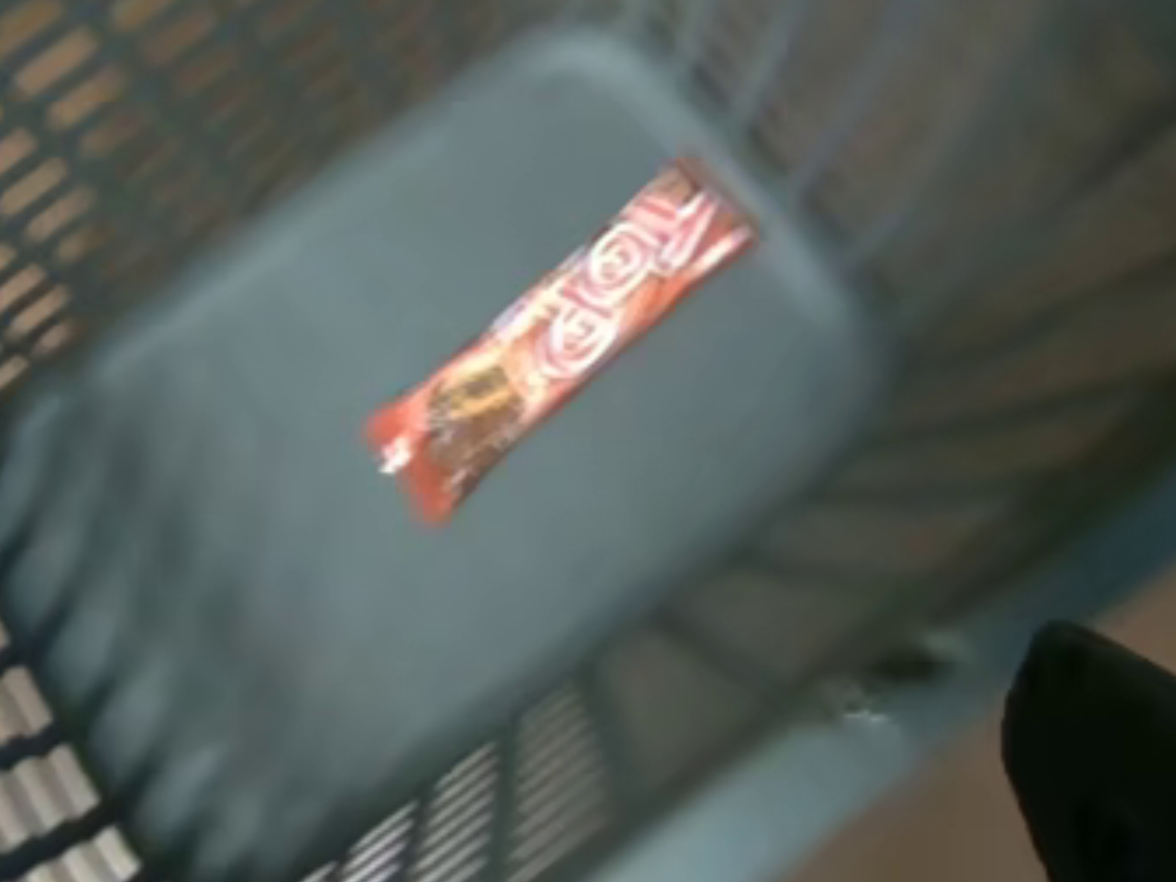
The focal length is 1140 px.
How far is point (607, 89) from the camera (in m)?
0.504
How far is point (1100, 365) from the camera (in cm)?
28.2
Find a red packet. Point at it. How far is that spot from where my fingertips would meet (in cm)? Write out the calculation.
Where the fingertips would meet: pixel (448, 686), depth ≈ 9.5 cm
Red packet: pixel (446, 428), depth ≈ 46.3 cm
Ahead = object depth − fingertip depth = 46.3 − 9.5 = 36.8 cm
Right of the fingertips ≈ -0.5 cm
Down from the fingertips ≈ 2.5 cm
Straight-line distance = √(ahead² + right² + down²) = √(36.8² + (-0.5)² + 2.5²) = 36.9 cm
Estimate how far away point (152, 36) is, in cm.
36.4
